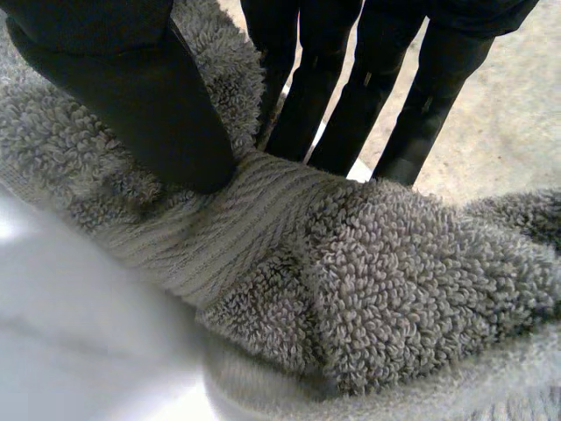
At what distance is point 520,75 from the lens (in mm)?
445

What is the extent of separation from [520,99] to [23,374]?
1.833 ft

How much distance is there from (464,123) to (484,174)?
78 millimetres

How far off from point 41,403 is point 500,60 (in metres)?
0.562

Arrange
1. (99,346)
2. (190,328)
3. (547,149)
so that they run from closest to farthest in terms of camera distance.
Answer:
1. (99,346)
2. (190,328)
3. (547,149)

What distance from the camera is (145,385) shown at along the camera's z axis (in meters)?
0.098

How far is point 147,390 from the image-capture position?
0.098 m

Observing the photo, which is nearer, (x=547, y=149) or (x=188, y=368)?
(x=188, y=368)

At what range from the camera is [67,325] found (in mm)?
96

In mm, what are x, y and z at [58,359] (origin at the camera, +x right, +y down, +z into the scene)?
(-57, 39, 89)

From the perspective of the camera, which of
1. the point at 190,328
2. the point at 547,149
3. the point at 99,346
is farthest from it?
the point at 547,149

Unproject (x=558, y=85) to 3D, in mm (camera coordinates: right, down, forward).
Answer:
(354, -154, 430)

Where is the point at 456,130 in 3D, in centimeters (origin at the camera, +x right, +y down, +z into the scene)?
(25.4, -11.0, 48.7)

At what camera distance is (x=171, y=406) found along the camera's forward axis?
99mm

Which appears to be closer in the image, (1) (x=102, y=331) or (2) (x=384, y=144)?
(1) (x=102, y=331)

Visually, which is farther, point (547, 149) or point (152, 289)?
point (547, 149)

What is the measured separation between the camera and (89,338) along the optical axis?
97mm

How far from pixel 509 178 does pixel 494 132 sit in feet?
0.216

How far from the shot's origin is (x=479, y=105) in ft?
1.542

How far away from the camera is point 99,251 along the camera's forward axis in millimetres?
117

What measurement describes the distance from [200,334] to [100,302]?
0.114ft

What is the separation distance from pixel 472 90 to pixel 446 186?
0.135 m

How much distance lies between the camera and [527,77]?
1.451 feet
